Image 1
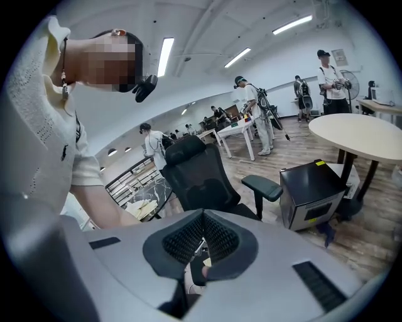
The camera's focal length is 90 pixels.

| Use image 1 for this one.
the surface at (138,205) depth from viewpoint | 30.8 inches |
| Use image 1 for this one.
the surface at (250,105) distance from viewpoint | 65.6 inches |
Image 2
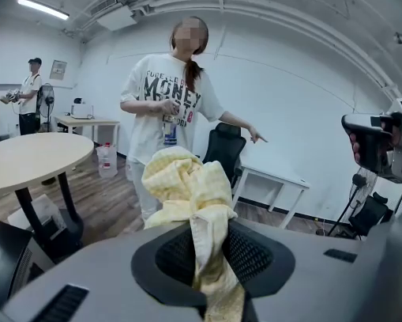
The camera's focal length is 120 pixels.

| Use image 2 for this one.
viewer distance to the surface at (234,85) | 67.7 inches |
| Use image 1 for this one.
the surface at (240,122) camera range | 86.9 inches |
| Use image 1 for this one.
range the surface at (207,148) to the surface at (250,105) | 66.8 inches |
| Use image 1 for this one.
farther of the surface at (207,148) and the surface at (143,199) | The surface at (143,199) |
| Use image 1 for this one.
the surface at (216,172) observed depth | 31.0 inches |
